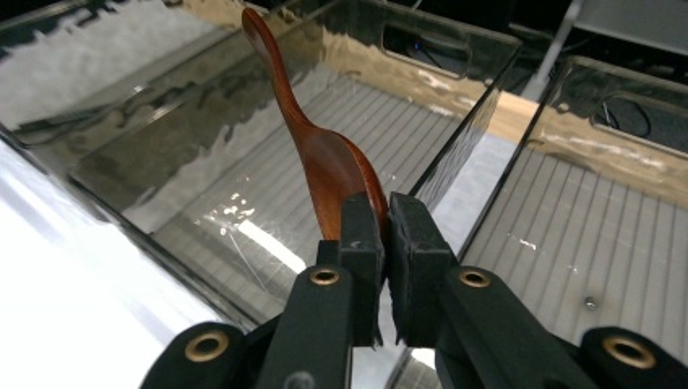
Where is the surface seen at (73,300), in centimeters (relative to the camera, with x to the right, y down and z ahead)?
(-16.4, 6.5, 21.3)

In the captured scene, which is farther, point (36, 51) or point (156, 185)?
point (36, 51)

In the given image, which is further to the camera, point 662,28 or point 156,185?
point 662,28

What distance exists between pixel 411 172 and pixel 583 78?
0.448ft

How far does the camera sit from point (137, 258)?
22.9 cm

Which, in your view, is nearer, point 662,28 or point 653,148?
point 653,148

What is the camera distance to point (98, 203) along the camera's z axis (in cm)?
16.1

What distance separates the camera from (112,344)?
0.645 ft

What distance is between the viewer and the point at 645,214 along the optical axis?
0.811 feet

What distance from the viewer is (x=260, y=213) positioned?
25.0cm

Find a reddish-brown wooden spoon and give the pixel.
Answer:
(320, 149)

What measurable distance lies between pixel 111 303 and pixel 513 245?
255 mm

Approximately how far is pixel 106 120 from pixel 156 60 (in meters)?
0.21

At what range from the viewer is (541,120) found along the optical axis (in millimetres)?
277

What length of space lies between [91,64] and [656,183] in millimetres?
480

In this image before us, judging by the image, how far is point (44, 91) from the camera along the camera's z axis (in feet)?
0.99

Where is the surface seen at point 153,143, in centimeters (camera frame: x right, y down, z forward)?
(-11.4, -3.1, 21.1)

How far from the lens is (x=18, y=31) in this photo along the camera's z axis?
0.900 ft
